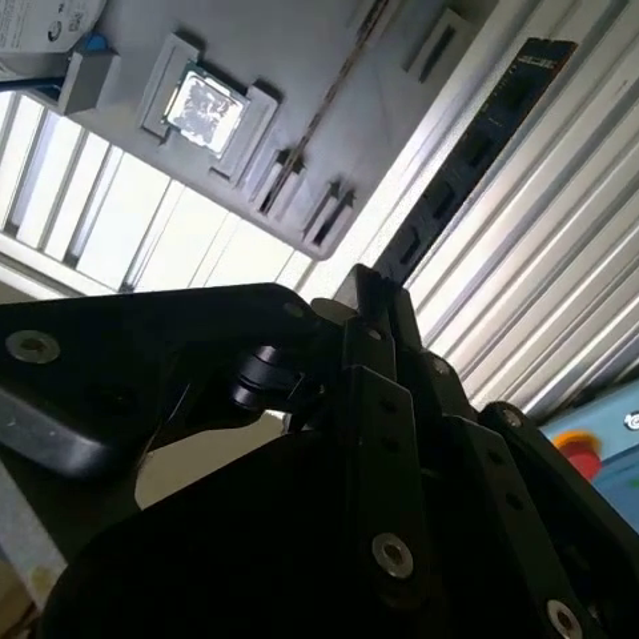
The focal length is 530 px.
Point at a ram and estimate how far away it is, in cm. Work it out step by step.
Location: (469, 152)
Opposite edges: (386, 275), (553, 40)
Apparent span = sqrt((553 - 386)**2 + (275 - 40)**2) = 288 px
Real span ~ 7.5 cm
Distance = focal length * real span / apparent span = 530 * 7.5 / 288 = 13.8 cm
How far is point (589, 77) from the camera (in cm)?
29.4
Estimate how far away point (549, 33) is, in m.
0.284
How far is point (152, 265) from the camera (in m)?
0.350
